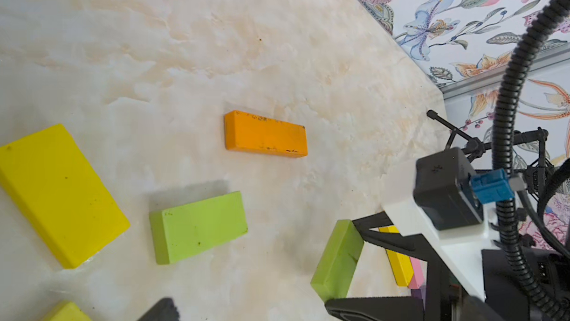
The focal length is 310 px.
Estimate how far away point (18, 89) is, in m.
0.157
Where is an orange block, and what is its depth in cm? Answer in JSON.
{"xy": [255, 135], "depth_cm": 25.6}
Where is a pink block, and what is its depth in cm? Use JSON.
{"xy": [416, 282], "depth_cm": 43.8}
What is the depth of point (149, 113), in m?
0.206
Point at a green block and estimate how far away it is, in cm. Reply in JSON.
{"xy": [190, 228], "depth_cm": 19.6}
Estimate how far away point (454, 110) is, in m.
0.924
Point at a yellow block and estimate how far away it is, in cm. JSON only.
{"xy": [41, 167], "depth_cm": 14.5}
